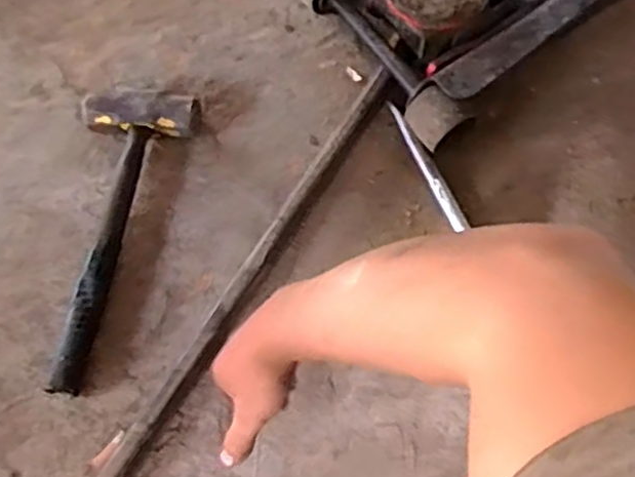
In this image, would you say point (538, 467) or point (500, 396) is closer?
point (538, 467)

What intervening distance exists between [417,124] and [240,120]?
0.193 meters

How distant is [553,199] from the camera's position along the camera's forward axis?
70.6 cm

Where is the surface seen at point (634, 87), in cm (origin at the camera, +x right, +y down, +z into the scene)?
(35.2, -16.7, 75.6)

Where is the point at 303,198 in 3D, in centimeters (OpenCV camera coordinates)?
(-1.3, -4.1, 71.0)

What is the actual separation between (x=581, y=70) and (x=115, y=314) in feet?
1.823

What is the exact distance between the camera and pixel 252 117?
0.759 metres

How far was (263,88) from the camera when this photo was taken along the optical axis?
2.523 ft

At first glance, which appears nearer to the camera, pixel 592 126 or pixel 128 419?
pixel 128 419

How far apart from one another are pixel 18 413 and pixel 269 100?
394 mm

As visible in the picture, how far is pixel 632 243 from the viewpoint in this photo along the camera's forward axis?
0.692m

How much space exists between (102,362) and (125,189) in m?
0.169

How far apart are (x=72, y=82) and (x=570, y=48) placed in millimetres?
555

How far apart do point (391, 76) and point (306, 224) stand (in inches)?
7.33

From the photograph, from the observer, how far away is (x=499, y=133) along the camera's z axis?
0.739 m

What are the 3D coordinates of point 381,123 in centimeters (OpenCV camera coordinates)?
(7.0, -12.4, 75.4)

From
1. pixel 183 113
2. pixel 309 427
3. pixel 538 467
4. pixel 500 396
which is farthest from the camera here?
pixel 183 113

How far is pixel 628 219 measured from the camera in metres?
0.703

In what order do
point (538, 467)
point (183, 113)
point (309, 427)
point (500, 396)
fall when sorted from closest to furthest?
point (538, 467), point (500, 396), point (309, 427), point (183, 113)

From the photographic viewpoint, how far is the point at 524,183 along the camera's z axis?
2.351 ft

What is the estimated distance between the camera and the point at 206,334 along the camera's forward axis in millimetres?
658

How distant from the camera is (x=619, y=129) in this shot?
0.742m

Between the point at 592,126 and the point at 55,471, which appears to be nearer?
the point at 55,471
